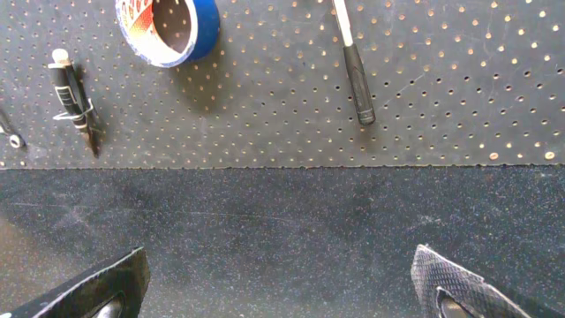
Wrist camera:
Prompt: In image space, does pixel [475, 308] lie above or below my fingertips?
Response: below

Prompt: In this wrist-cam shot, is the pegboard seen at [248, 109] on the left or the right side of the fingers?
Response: left

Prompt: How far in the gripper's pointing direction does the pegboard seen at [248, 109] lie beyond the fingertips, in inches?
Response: 10.8 inches

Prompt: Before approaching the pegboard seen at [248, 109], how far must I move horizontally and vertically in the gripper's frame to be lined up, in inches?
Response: 1.8 inches to the left / 1.5 inches down

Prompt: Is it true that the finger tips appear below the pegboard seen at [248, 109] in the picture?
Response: yes

